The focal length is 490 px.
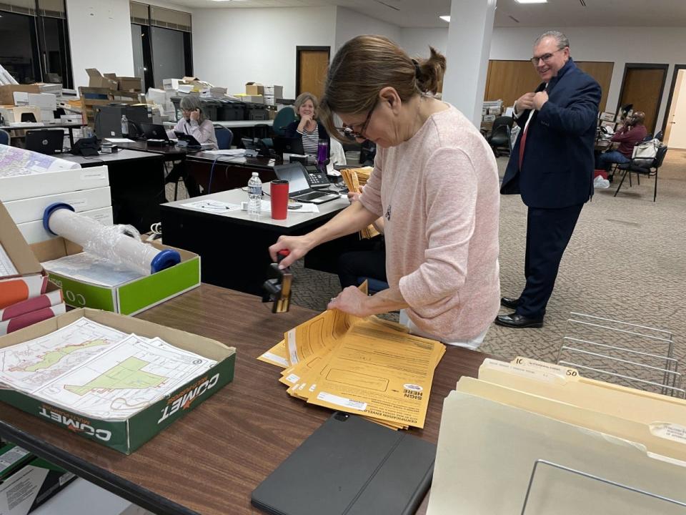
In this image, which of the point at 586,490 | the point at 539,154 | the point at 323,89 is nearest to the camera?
the point at 586,490

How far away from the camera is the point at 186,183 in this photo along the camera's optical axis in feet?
15.9

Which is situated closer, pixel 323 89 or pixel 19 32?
pixel 323 89

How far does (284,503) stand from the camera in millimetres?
718

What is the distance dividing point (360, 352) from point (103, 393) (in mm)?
526

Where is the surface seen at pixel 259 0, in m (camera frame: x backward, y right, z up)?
(-10.41, -1.75, 5.41)

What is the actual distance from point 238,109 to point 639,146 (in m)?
6.32

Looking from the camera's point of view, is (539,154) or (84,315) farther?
(539,154)

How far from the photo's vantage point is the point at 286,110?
680 cm

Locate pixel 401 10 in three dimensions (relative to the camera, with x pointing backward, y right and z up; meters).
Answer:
(-10.80, 1.29, 5.40)

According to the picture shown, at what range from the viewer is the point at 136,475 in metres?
0.76

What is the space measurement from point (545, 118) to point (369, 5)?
29.3 ft

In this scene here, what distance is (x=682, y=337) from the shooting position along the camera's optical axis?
10.3ft

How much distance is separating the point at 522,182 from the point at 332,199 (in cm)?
115

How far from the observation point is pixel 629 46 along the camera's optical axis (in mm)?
11391

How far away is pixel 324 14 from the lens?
10.8 m

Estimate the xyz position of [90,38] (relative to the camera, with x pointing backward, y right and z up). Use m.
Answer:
(-9.37, -4.79, 4.15)

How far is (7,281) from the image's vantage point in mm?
1054

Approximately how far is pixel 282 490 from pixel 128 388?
37 centimetres

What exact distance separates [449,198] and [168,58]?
12462 mm

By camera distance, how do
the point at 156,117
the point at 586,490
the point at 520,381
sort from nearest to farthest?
the point at 586,490 → the point at 520,381 → the point at 156,117

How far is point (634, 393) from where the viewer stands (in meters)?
0.68

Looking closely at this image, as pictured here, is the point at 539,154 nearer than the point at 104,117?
Yes
